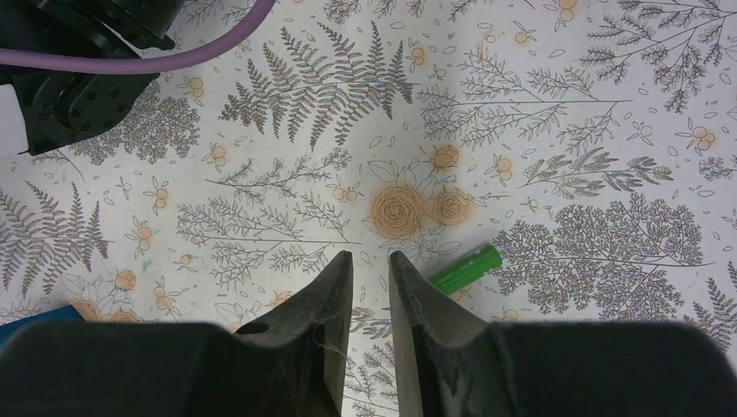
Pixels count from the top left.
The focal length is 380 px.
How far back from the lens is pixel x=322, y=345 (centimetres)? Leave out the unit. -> 7.1
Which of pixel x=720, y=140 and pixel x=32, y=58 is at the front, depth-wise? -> pixel x=32, y=58
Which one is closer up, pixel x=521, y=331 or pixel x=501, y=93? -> pixel x=521, y=331
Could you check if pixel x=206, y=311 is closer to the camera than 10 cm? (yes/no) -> no
